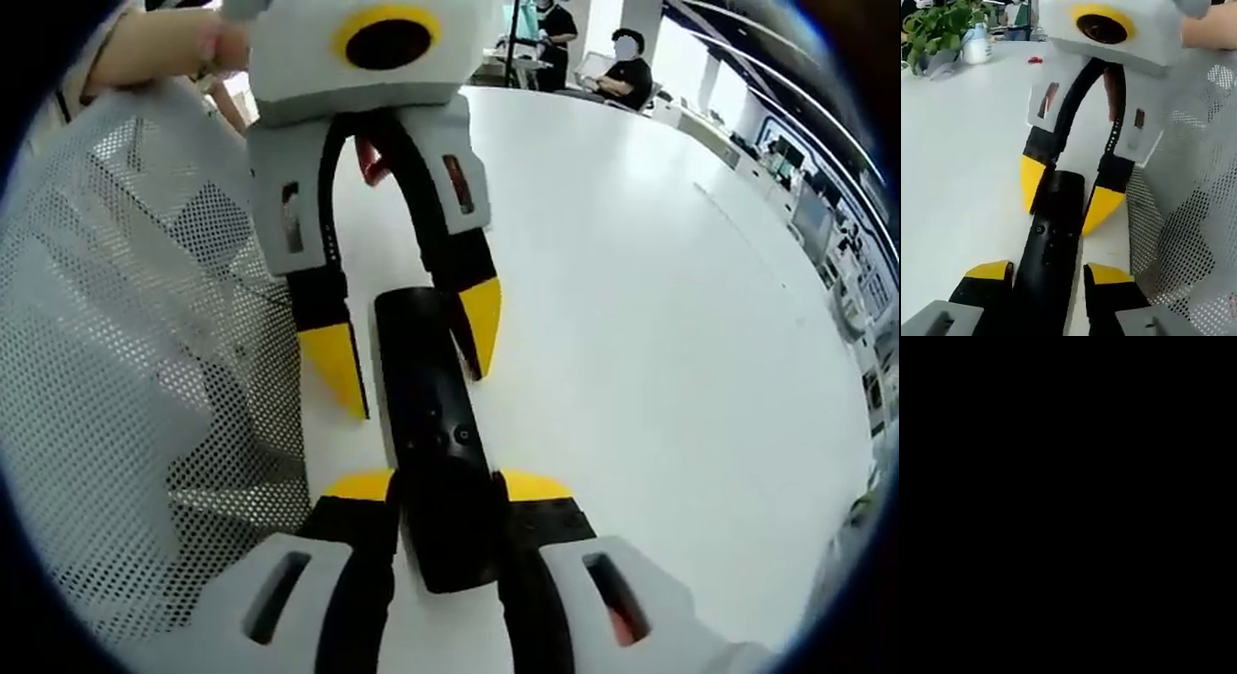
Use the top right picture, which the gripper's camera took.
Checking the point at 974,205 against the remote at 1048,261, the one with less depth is the remote at 1048,261.
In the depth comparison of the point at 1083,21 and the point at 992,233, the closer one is the point at 1083,21.
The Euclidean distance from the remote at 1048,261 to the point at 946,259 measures 8.0 centimeters.
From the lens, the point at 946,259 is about 10.8 centimeters away.
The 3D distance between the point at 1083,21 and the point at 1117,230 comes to 15.6 centimeters.
